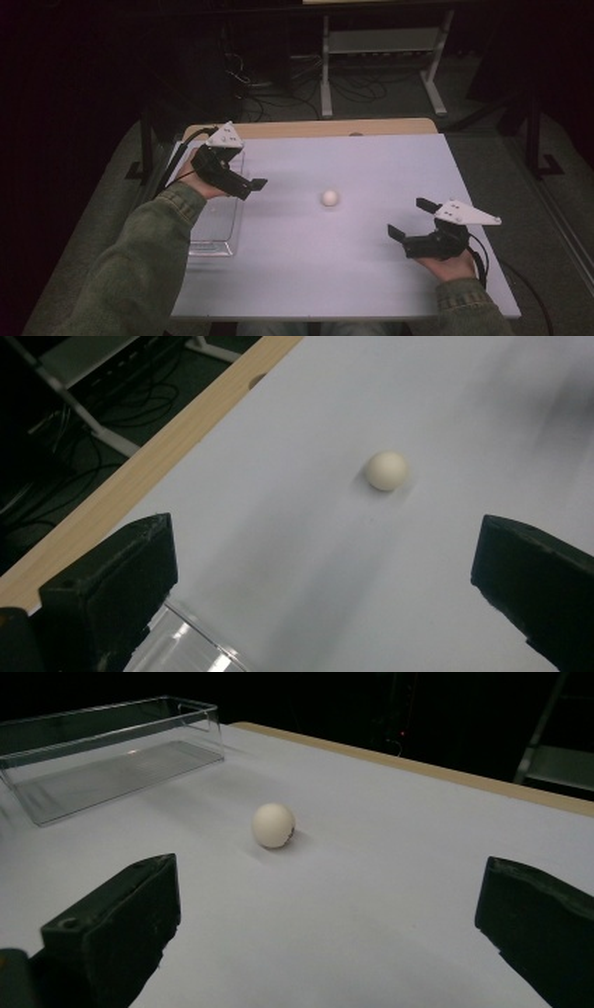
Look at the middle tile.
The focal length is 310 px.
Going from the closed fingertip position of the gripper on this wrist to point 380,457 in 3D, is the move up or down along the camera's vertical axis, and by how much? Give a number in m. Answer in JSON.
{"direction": "up", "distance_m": 0.054}

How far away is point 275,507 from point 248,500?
34 millimetres

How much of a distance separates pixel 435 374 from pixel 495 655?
33.6cm

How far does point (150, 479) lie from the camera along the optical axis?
16.24 inches

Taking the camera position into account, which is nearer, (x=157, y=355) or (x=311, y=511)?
(x=311, y=511)

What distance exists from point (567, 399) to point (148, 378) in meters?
1.966

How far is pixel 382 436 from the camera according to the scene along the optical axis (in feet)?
1.190

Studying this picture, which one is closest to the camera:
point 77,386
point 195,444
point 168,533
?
point 168,533

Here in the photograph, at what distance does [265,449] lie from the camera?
0.381 metres

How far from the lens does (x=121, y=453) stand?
4.866 ft

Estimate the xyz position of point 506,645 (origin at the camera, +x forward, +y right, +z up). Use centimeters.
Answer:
(23.7, 16.5, -11.2)

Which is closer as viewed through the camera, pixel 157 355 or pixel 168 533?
pixel 168 533

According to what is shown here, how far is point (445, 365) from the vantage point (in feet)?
1.338

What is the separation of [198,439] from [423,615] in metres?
0.361

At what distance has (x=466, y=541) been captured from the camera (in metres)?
0.284

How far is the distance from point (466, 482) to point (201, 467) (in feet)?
1.003

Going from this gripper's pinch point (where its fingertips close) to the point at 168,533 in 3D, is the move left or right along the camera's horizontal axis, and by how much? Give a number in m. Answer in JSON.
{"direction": "left", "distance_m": 0.045}

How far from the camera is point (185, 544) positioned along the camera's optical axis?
329 mm

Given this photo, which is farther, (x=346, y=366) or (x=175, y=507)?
(x=346, y=366)

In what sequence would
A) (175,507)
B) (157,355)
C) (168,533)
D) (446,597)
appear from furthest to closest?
(157,355) > (175,507) > (446,597) > (168,533)

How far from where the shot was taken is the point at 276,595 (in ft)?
0.937

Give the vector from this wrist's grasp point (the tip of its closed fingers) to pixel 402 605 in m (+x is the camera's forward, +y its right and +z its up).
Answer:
(0.151, 0.082, -0.081)

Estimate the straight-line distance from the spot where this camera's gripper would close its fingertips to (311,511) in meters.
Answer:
0.212

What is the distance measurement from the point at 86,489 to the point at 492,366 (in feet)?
5.324

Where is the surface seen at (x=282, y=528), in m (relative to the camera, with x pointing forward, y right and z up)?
(0.321, -0.016, -0.026)

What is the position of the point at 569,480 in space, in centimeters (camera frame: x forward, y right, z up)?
(29.8, 26.9, 2.3)

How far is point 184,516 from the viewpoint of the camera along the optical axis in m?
0.349
